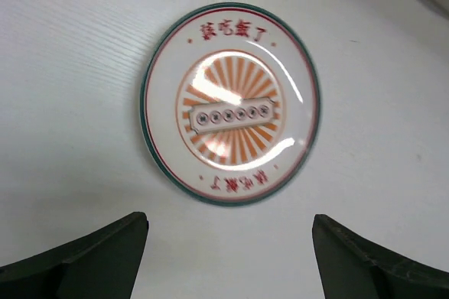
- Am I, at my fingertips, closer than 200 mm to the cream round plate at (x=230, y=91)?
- yes
